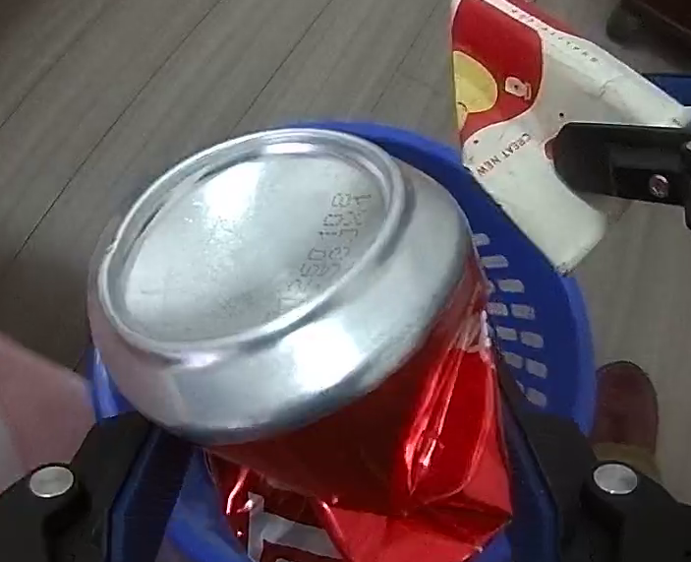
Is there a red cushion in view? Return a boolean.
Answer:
False
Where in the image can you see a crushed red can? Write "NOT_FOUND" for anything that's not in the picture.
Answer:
x=339, y=349
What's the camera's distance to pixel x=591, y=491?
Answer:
Approximately 0.073 m.
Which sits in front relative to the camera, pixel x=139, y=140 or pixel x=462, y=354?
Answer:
Pixel x=462, y=354.
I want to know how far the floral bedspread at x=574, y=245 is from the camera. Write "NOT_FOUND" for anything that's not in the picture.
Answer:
NOT_FOUND
